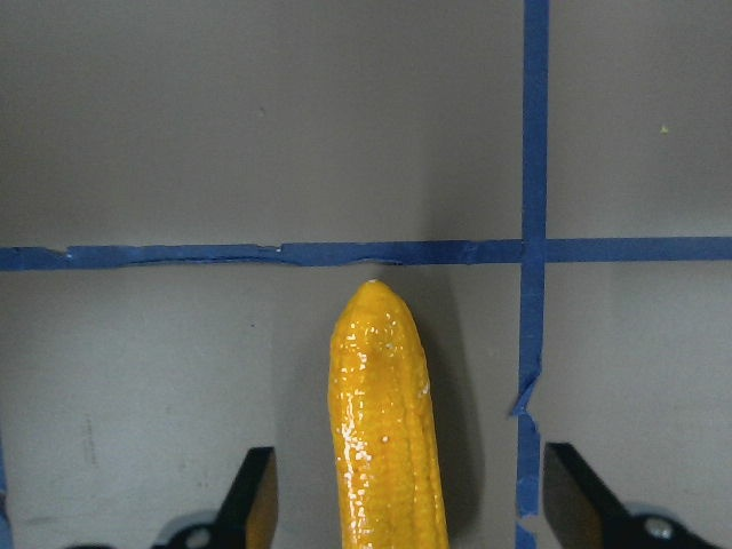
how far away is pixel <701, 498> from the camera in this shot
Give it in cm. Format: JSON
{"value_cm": 23.5}

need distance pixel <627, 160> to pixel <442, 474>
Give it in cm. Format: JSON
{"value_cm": 15.4}

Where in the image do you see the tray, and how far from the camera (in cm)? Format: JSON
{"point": null, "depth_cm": null}

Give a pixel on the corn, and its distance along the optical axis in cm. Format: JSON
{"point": [388, 423], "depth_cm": 19.6}

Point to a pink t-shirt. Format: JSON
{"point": null}

